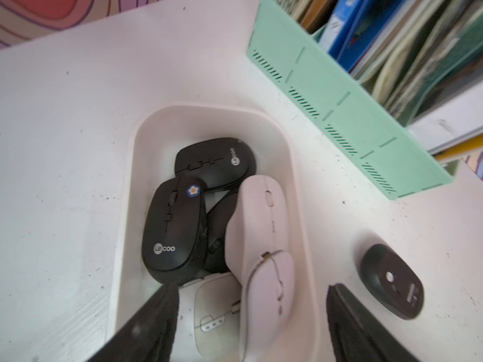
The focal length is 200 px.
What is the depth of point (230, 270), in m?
0.192
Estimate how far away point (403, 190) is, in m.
0.305
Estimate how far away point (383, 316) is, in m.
0.266
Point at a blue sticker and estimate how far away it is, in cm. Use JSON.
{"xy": [193, 191], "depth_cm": 21.0}
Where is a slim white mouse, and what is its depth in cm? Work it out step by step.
Pixel: (255, 234)
Opposite edges: (226, 230), (287, 228)
Size in the image = sqrt((287 - 226)**2 + (230 - 228)**2) = 61 px
Actual size ~ 6.2 cm
Depth = focal length * actual size / size in the image = 200 * 6.2 / 61 = 20.3 cm
